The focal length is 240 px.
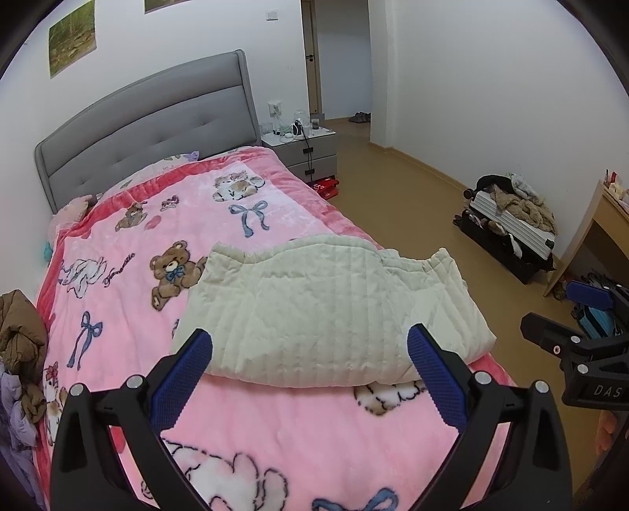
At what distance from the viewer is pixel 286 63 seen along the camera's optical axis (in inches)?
49.93

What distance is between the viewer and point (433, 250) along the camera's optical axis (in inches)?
49.08

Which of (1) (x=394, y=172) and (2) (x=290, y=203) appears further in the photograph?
(1) (x=394, y=172)

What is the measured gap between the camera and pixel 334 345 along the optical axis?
1.064ft

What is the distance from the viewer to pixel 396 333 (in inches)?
13.12

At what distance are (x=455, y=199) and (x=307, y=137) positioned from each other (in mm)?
1202

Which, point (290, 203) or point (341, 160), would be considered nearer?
point (290, 203)

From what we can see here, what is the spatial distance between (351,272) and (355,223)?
1.14m

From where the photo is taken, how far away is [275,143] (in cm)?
134.3

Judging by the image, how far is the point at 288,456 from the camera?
0.28 meters

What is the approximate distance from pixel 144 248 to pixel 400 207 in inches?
58.61

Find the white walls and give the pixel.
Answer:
(491,78)

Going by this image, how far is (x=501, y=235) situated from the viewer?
1021 mm

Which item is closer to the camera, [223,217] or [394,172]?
[223,217]

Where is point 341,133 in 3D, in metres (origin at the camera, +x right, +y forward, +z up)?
(0.388, 2.710, 1.648)

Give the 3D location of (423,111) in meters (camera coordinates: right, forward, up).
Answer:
(0.987, 1.640, 1.346)

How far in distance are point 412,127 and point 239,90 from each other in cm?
156.4

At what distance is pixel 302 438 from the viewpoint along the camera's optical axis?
0.30 m
